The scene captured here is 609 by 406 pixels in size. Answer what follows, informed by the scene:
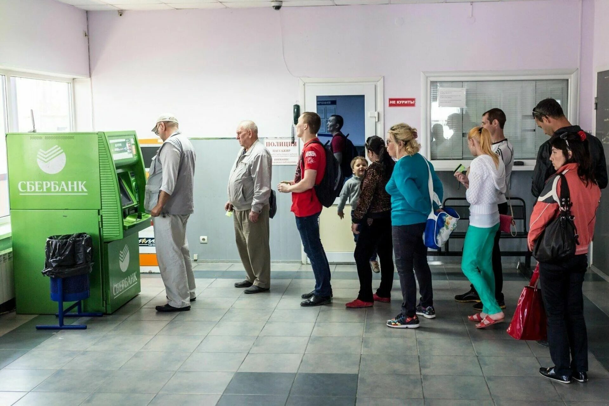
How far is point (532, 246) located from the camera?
3.59 metres

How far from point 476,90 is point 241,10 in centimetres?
275

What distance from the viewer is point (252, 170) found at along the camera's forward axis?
565 centimetres

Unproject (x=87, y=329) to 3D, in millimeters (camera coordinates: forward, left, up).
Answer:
(4883, 1715, -1002)

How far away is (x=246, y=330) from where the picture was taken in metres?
4.79

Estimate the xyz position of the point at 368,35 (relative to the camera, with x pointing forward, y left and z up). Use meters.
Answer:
(6.79, -0.70, 1.84)

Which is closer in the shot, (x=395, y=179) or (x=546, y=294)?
(x=546, y=294)

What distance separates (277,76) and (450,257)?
2861 millimetres

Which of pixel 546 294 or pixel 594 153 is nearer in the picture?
pixel 546 294

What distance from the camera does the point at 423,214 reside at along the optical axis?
179 inches

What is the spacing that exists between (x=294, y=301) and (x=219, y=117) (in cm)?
253

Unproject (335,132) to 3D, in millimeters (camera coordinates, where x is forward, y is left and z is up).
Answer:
(6926, -343, 788)

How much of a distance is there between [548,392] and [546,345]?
80 cm

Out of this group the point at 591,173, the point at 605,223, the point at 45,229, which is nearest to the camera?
the point at 591,173

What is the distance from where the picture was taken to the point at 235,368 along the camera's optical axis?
4000mm

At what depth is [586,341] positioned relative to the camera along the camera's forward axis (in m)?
3.63

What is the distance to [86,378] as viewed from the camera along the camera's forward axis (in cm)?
388

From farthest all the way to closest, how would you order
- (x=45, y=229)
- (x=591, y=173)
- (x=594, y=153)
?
(x=45, y=229) → (x=594, y=153) → (x=591, y=173)

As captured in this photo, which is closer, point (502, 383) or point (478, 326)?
point (502, 383)

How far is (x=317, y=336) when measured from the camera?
4605 mm

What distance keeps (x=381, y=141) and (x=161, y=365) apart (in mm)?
2404

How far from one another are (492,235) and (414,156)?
86cm

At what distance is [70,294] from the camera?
4.94 m
